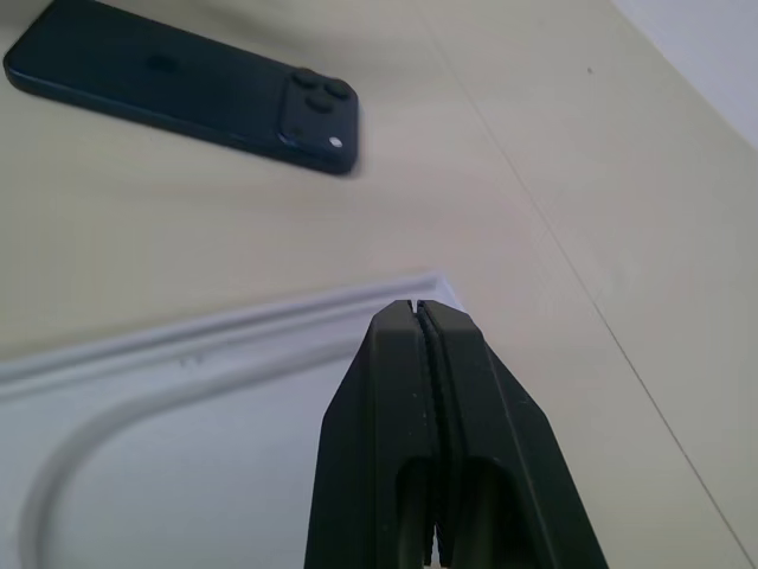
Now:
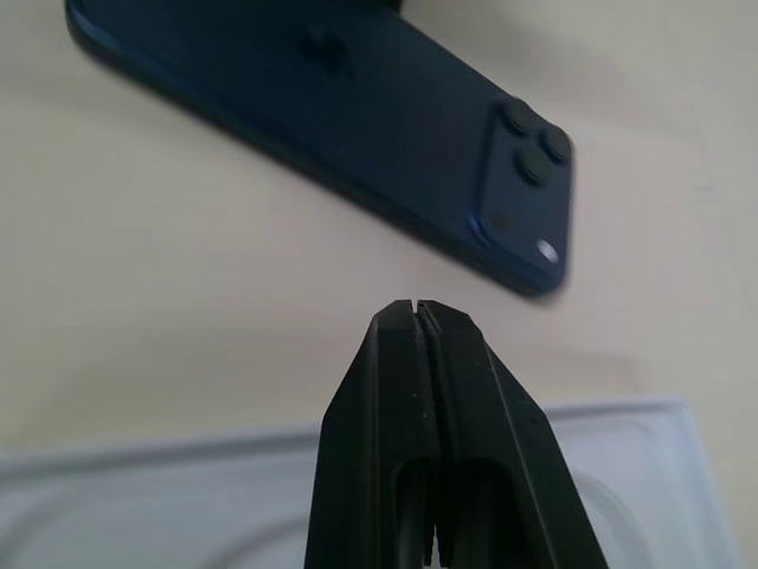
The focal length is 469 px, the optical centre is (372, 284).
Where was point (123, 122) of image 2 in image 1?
out of view
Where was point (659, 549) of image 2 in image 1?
hidden
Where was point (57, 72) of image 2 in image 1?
out of view
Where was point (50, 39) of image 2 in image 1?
out of view
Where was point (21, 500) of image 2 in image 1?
out of view
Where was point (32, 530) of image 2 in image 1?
out of view
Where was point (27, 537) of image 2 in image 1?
out of view
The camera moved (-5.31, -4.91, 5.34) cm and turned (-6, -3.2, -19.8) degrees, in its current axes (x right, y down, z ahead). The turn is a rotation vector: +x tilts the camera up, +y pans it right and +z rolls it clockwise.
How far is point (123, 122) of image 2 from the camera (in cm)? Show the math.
In image 1: out of view, so can't triangulate
Depth by eye ≈ 11.0 cm
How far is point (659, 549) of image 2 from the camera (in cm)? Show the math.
In image 1: hidden, so can't triangulate
Depth by eye ≈ 12.7 cm
